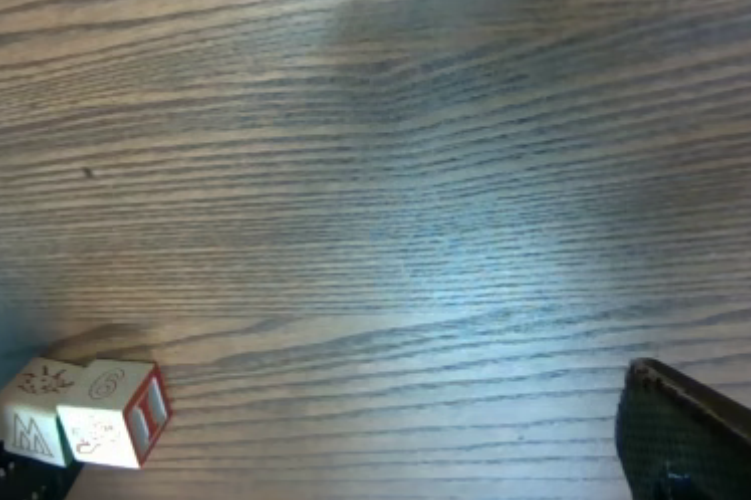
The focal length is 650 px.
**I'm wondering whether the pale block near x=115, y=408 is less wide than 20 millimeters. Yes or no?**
No.

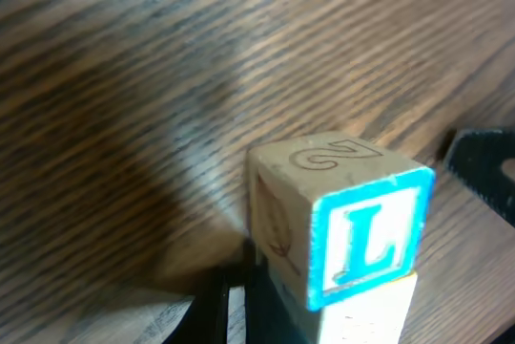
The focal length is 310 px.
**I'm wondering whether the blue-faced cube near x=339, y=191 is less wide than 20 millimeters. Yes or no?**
No.

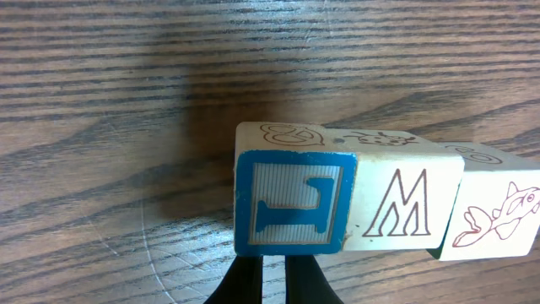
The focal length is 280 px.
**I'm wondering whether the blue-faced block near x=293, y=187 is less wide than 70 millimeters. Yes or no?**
Yes.

